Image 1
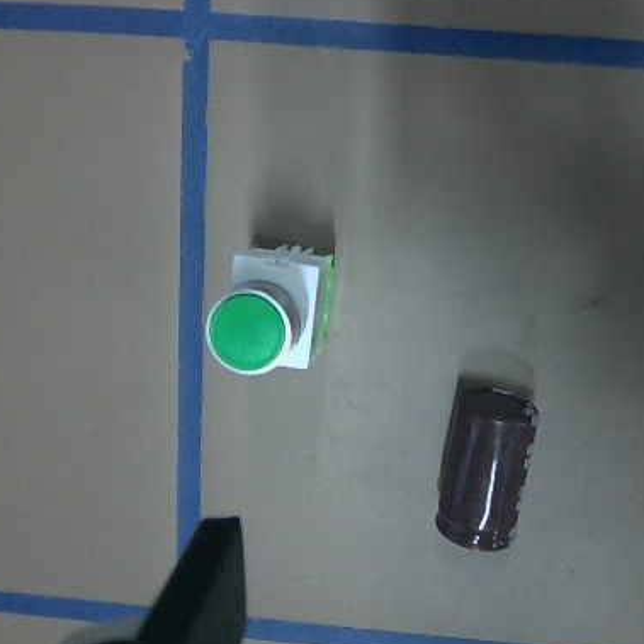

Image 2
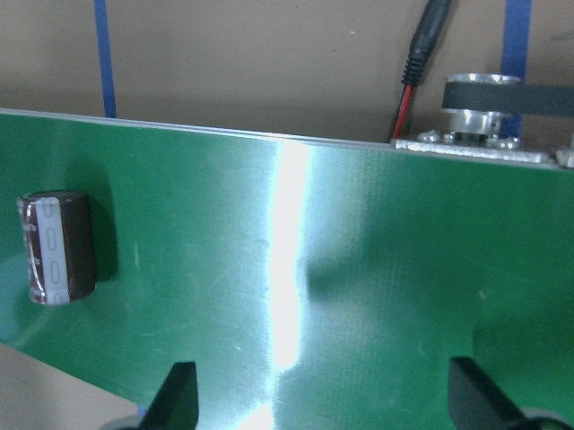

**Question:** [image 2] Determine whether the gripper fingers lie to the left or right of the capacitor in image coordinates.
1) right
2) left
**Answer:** 1) right

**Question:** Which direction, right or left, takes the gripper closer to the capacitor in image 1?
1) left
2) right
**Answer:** 2) right

